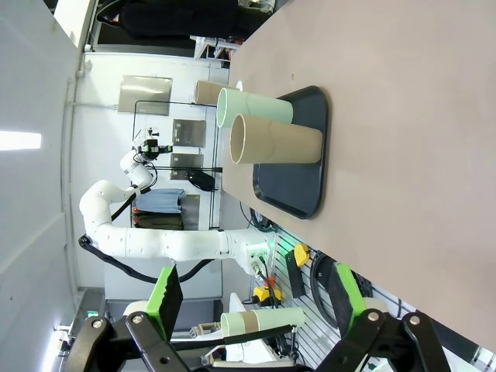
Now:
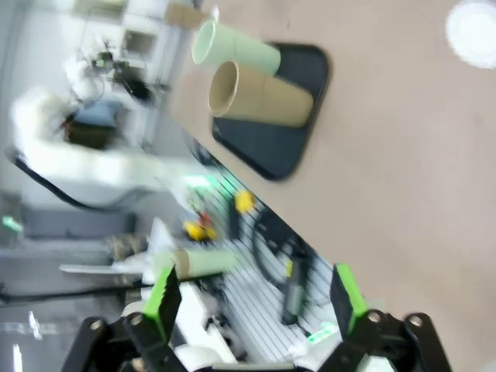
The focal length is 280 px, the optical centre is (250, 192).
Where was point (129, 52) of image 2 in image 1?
[182, 140]
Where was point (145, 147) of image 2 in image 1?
[211, 228]
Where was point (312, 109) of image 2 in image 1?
[323, 143]
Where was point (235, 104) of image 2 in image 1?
[248, 150]
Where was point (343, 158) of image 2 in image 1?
[358, 176]
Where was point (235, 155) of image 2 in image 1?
[275, 205]
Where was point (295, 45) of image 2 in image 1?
[299, 91]
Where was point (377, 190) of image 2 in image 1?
[392, 194]
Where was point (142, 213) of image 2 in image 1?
[223, 295]
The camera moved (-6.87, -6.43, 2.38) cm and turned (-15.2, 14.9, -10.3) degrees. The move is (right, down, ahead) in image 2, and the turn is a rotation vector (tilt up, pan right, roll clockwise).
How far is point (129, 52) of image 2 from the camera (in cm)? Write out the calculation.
Match in image 1: (182, 140)
Lens distortion: too large to triangulate
Estimated depth ≈ 330.9 cm
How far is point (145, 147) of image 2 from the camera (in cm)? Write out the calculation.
Match in image 1: (211, 228)
Lens distortion: too large to triangulate
Estimated depth ≈ 407.2 cm
